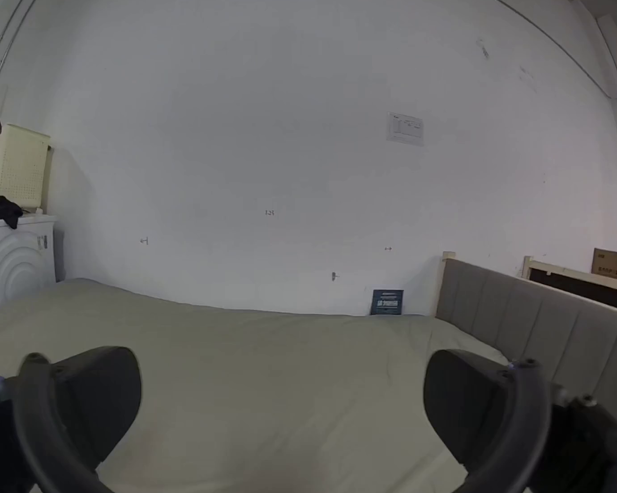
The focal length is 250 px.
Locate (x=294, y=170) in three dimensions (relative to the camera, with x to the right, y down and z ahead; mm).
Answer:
(-64, -360, 1163)

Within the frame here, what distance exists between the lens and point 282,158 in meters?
1.149

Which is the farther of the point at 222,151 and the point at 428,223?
the point at 428,223

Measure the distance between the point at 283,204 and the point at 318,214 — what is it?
175 mm

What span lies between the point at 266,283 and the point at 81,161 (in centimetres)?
128.6

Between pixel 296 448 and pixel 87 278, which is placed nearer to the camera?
pixel 296 448

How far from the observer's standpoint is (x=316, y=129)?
115.0cm

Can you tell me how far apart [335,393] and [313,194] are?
86.0 centimetres

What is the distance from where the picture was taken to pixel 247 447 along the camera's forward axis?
398mm

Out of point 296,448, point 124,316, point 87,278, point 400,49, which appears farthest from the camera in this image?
point 400,49

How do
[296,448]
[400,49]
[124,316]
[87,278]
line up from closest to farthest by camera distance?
[296,448] → [124,316] → [87,278] → [400,49]

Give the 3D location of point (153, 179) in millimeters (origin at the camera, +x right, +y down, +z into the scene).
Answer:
(-771, -330, 1084)

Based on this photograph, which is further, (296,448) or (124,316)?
(124,316)

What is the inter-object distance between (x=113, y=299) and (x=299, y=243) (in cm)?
91.9

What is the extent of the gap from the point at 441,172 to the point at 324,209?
0.702 metres

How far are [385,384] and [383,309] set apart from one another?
2.180 feet

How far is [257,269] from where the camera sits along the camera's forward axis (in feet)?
3.926

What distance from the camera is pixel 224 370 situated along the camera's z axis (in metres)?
0.649

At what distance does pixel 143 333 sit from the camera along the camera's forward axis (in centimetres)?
73.3

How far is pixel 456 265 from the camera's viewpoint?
1.126 meters

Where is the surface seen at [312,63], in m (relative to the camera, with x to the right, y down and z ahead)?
(0.041, -0.951, 1.101)

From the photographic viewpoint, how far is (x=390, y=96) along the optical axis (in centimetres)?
116.9

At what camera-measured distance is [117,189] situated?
3.489 ft
